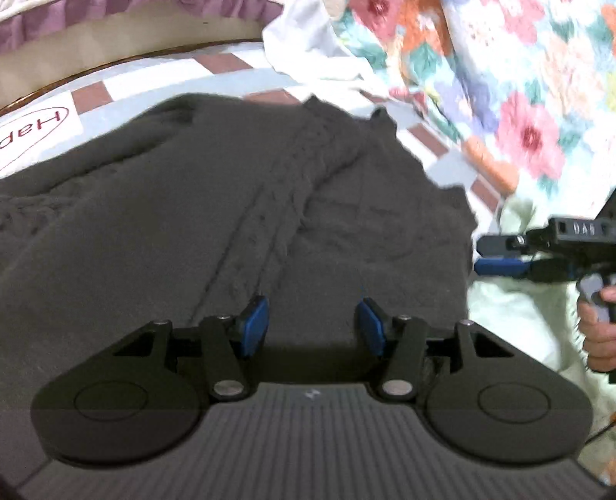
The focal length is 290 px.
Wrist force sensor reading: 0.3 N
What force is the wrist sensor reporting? The wrist sensor is reporting a force of 0.3 N.
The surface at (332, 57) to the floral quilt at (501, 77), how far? About 319 mm
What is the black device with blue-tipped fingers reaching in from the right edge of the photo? It is a robotic or hand-held gripper.
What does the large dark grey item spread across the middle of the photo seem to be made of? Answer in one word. Fabric
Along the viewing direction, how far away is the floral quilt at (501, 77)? About 375 mm
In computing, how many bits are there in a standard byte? Eight bits
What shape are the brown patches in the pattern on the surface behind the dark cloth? Squares or diamonds
